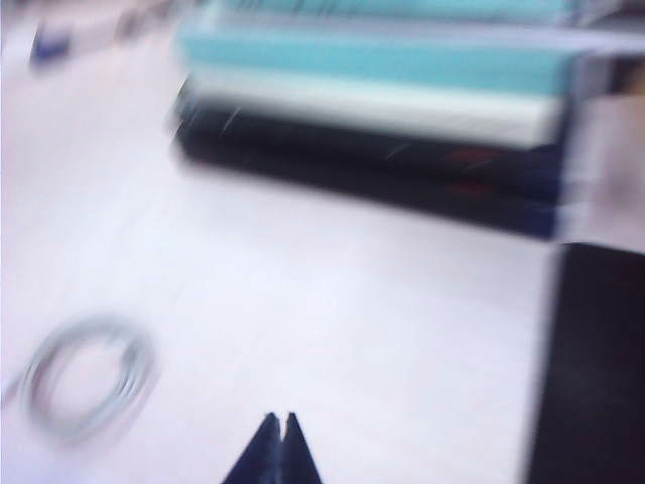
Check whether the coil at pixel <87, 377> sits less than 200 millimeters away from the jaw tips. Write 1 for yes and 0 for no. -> 0
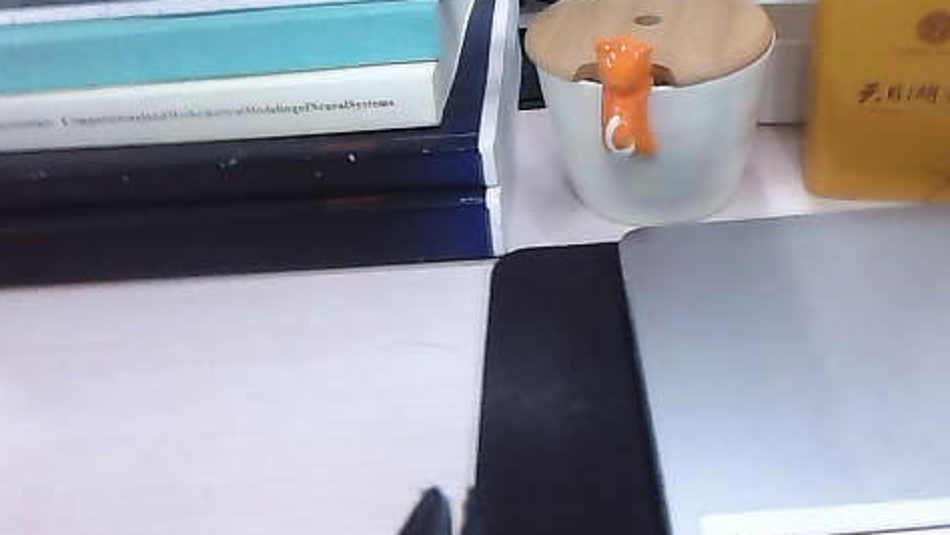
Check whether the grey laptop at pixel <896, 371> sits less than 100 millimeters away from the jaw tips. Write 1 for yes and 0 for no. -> 0
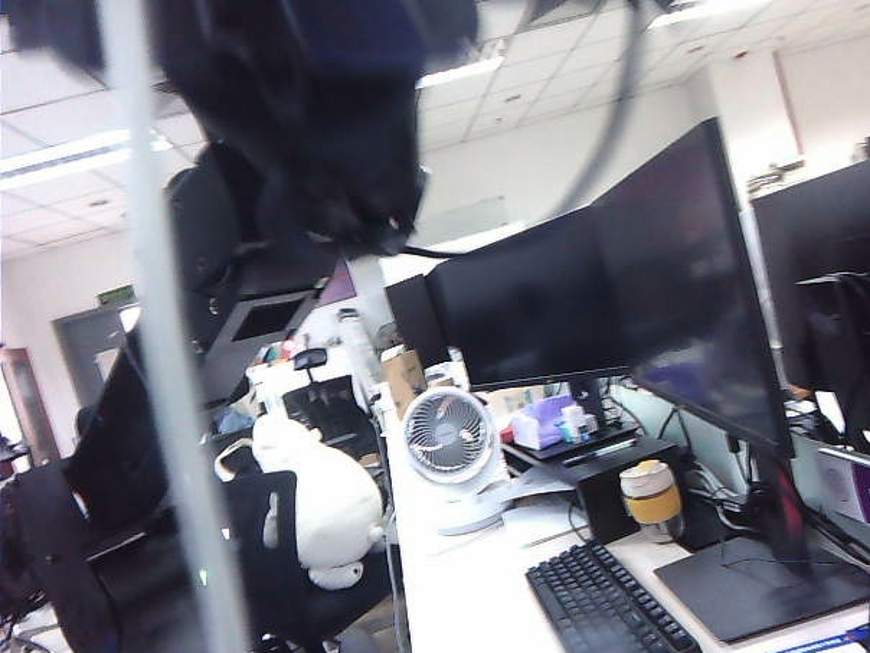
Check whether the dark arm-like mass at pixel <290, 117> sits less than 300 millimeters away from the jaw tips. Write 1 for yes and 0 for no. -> 1
